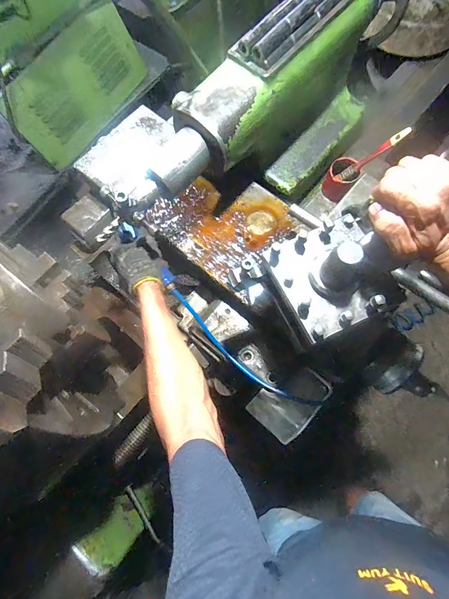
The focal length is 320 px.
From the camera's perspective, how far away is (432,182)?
312 millimetres

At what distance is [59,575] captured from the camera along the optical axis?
1.927 feet

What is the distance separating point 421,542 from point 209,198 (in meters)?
0.72

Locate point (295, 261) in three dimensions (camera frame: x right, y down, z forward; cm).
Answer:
(9.5, -5.1, 42.4)

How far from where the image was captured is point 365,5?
56.5cm

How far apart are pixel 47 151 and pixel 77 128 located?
181 mm

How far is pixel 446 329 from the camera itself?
50.93 inches

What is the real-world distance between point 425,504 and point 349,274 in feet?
3.97

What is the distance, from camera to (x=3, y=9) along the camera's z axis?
3.410 feet

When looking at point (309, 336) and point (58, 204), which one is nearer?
point (309, 336)

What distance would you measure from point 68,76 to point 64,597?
5.460 ft

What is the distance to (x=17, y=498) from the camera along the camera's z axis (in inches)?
23.35

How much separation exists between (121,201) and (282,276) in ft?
0.82

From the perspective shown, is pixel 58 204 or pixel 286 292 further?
pixel 58 204

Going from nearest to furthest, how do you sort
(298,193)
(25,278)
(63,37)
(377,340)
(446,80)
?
(25,278), (377,340), (298,193), (446,80), (63,37)

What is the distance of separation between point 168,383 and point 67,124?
1410 millimetres

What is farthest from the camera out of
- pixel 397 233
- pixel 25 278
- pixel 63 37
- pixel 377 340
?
pixel 63 37

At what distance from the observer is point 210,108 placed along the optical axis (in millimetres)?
470

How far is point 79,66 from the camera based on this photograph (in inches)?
51.64

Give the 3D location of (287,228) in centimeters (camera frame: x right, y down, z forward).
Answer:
(12.3, -13.8, 60.9)

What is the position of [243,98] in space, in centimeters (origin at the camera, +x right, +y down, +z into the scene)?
(2.9, -30.4, 47.7)

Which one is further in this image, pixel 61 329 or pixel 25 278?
pixel 25 278

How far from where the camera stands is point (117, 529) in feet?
2.16
